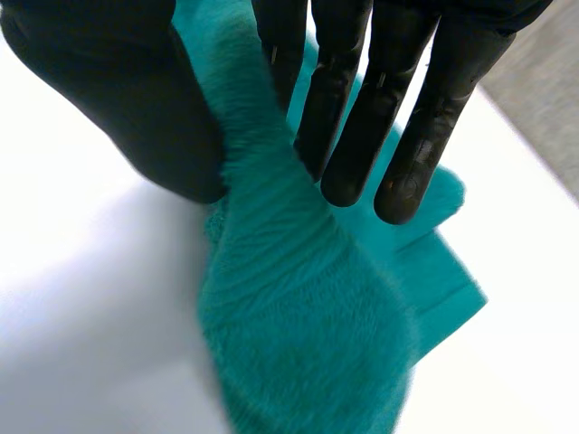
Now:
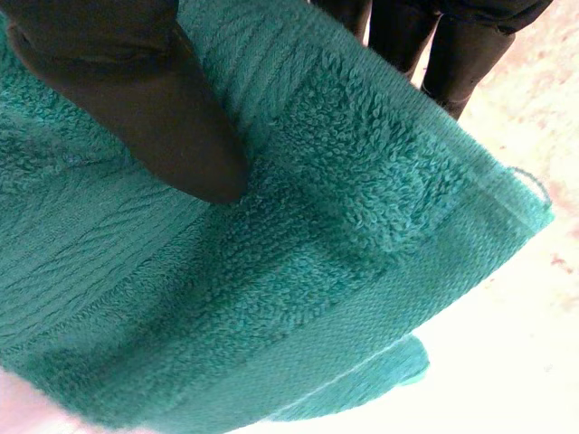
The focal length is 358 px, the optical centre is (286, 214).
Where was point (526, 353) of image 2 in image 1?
out of view
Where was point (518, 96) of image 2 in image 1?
out of view
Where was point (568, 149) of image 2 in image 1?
out of view
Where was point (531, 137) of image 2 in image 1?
out of view
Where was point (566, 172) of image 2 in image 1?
out of view
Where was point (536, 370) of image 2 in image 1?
out of view
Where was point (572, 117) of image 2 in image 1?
out of view
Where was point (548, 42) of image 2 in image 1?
out of view
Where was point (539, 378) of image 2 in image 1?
out of view
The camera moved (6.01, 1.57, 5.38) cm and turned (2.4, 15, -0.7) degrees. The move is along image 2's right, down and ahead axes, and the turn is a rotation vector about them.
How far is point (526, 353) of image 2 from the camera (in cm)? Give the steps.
Same point in image 1: out of view, so can't triangulate
Estimated depth ≈ 53.2 cm
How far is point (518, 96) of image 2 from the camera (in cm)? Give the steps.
Same point in image 1: out of view, so can't triangulate
Estimated depth ≈ 49.4 cm
